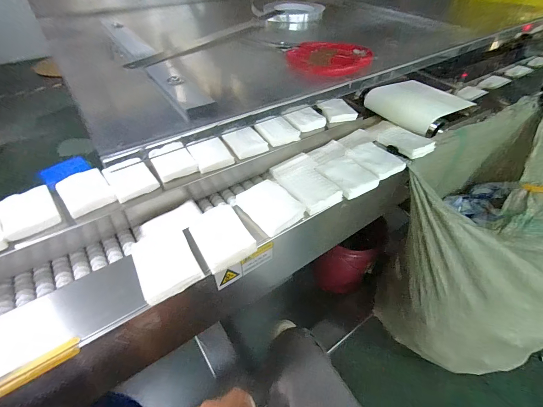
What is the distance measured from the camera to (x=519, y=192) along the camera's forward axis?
83.3 cm

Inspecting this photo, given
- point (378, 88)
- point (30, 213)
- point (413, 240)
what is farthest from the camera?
point (378, 88)

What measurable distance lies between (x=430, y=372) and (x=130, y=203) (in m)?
1.34

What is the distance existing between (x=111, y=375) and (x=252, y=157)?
659 millimetres

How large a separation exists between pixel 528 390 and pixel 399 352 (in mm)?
447

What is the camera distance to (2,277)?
0.45m

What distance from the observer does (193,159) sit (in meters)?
0.56

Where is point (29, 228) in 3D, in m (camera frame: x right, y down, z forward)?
(-0.380, 0.039, 0.433)

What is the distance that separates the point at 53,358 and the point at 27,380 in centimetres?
2.9

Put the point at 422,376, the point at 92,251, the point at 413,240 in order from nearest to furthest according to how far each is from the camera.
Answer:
1. the point at 92,251
2. the point at 413,240
3. the point at 422,376

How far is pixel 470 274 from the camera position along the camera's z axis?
2.204 feet

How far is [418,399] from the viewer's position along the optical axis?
114.1 centimetres

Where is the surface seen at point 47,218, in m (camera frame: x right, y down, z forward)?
(-0.363, 0.024, 0.447)

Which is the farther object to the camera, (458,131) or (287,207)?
(458,131)

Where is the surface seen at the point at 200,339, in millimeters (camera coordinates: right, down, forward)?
(-260, 498, 1009)

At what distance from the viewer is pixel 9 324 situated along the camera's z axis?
0.36 m

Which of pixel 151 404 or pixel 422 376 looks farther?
pixel 422 376

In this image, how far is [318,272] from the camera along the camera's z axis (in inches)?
47.11

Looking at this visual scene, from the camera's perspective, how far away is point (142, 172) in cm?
53.1

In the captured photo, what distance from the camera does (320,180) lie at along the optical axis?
498mm

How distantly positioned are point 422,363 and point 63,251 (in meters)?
1.37

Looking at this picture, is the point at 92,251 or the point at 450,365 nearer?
the point at 92,251

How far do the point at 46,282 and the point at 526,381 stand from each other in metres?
1.58
